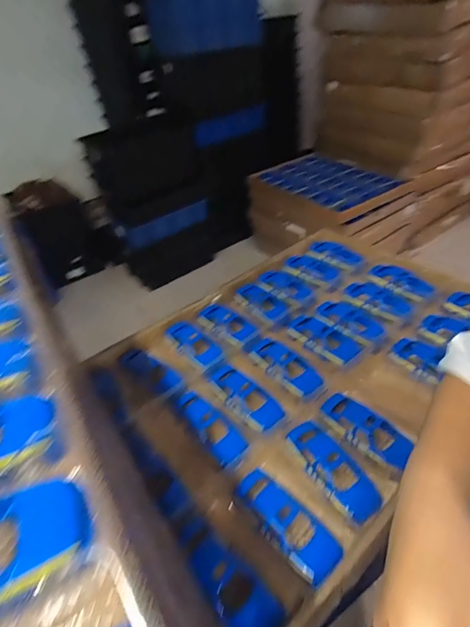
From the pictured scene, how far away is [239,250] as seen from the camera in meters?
2.104

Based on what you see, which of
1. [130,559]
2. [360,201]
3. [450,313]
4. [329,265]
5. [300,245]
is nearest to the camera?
[130,559]

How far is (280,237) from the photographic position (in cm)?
196.1

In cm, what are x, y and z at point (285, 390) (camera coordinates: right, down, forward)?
(7.5, 11.3, 54.9)

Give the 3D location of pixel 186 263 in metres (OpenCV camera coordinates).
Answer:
(-0.281, -0.288, 2.143)

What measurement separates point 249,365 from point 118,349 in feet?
0.726

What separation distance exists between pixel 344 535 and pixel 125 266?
1.834m

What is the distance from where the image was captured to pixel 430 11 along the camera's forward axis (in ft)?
3.891

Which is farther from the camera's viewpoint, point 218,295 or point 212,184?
point 212,184

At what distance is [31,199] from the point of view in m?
1.805

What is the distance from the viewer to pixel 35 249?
189.5 cm

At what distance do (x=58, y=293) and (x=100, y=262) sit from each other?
28.4 centimetres

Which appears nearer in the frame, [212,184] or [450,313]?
[450,313]

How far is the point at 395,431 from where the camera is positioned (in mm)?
468

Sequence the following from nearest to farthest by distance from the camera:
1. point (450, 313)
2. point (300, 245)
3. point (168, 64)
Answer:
point (450, 313)
point (300, 245)
point (168, 64)

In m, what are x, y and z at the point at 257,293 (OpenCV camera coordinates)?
(0.045, -0.040, 0.734)

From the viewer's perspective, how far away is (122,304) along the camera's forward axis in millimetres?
2014

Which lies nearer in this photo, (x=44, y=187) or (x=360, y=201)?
(x=360, y=201)

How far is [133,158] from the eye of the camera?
178.3 centimetres

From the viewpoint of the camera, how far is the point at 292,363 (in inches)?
22.91

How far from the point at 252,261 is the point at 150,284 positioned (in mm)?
608

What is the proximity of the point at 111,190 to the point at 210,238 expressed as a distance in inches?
22.04

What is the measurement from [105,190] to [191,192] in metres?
0.417
